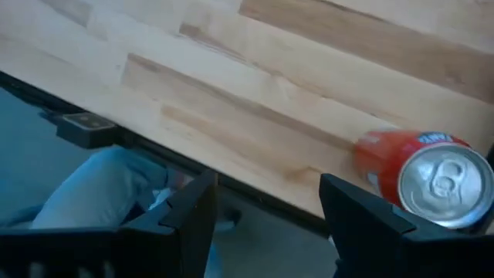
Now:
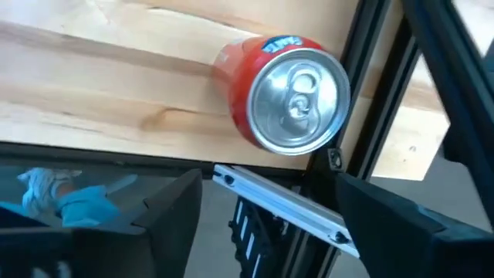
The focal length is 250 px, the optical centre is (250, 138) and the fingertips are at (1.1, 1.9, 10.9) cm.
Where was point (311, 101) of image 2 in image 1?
[455, 185]
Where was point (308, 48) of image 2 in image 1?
[458, 145]
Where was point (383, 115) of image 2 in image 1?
out of view
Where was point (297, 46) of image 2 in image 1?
[448, 142]
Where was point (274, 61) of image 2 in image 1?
[426, 149]
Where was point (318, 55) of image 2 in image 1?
[467, 151]
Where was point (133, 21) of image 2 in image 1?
[306, 103]
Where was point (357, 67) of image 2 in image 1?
out of view
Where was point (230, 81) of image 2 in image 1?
[380, 158]
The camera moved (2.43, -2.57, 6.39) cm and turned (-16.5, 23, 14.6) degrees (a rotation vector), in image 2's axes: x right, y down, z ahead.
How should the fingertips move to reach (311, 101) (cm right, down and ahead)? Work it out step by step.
Match in image 1: (455, 185)
Lens distortion: small
Without the rotation = (455, 185) rotated by (16.5, -23, -14.6) degrees = (321, 78)
Disparity in y = 78 − 101 = -23 px
Pixels from centre = 78 − 138 = -60 px
Depth = (focal length × move down − pixels from centre × move ahead) / disparity = (250 × (-2.57) − (-60) × 6.39) / (-23) = (-642.5 − (-383.4)) / (-23) = -259.1 / (-23) = 11.3 cm
Right of the camera = (x − centre x) × depth / focal length = (311 − 250) × 11.3 / 250 = 2.8 cm
Down from the camera = (y − centre y) × depth / focal length = (101 − 138) × 11.3 / 250 = -1.7 cm
From the fingertips = (right, down, depth) − fingertips = (2.8, -1.7, 11.3) − (1.1, 1.9, 10.9) = (1.7, -3.6, 0.4) cm
Between the fingers? no
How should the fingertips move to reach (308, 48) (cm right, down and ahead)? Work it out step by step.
Match in image 1: (458, 145)
Lens distortion: small, but the point shifts too little to triangulate reliably
Estimated depth ≈ 11.6 cm
Right of the camera = (x − centre x) × depth / focal length = (308 − 250) × 11.6 / 250 = 2.7 cm
Down from the camera = (y − centre y) × depth / focal length = (48 − 138) × 11.6 / 250 = -4.2 cm
From the fingertips = (right, down, depth) − fingertips = (2.7, -4.2, 11.6) − (1.1, 1.9, 10.9) = (1.6, -6.1, 0.7) cm
Between the fingers? no
